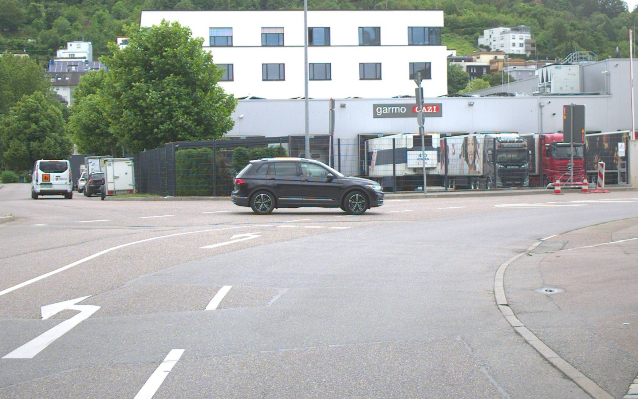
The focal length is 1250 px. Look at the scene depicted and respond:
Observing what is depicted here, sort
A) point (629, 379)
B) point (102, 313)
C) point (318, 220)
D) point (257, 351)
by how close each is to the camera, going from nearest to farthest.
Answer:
point (629, 379), point (257, 351), point (102, 313), point (318, 220)

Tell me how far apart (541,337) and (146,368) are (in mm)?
3807

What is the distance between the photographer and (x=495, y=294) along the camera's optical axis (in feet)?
50.6

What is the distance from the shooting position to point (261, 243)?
2487 cm

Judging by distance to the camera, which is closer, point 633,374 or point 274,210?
point 633,374

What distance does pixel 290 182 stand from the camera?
35.9 m

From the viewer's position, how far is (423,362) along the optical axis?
10101mm

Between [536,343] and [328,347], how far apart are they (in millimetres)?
1863

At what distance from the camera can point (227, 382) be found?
29.8 feet

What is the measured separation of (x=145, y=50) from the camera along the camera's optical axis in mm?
62057

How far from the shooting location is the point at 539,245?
25808 mm

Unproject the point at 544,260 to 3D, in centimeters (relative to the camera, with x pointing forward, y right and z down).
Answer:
(2125, 383, 103)

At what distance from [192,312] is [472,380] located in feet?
16.0

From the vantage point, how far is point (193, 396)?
335 inches

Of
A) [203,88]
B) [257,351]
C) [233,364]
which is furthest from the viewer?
[203,88]

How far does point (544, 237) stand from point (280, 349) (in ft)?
62.0

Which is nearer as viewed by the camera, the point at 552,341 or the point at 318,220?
the point at 552,341

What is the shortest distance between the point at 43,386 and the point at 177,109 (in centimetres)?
5294

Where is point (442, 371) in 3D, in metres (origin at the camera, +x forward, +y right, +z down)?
(9.68, 0.96, 1.32)

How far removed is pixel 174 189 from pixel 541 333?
40.5 meters

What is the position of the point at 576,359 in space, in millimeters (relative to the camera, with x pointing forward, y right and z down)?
(9989, 2062, 1273)

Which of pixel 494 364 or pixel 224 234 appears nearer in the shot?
pixel 494 364

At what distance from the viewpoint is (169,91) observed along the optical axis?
6191cm
